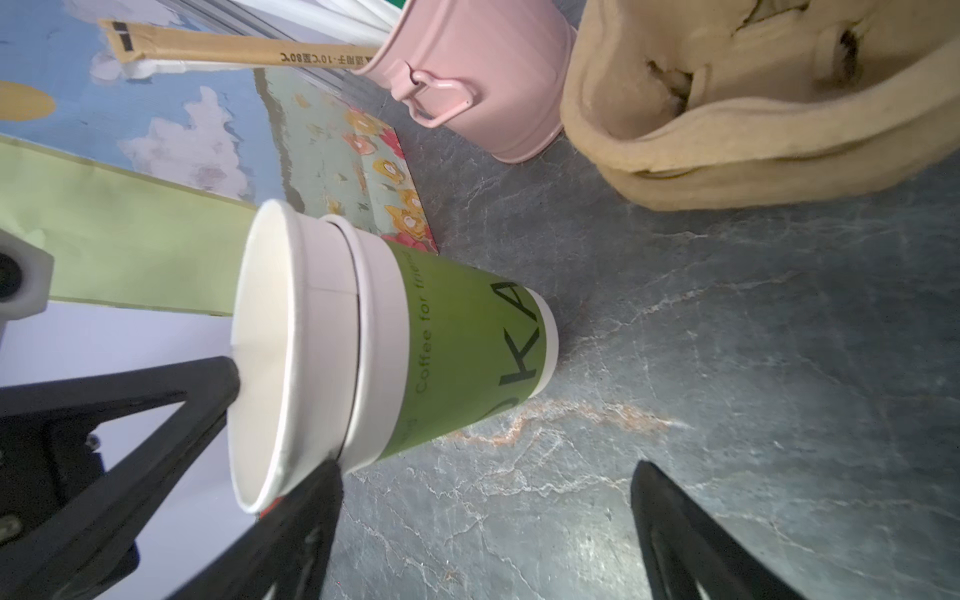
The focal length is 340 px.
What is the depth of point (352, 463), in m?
0.101
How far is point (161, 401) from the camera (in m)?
0.126
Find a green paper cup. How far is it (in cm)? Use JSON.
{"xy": [408, 344], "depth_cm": 10.6}
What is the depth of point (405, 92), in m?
0.175
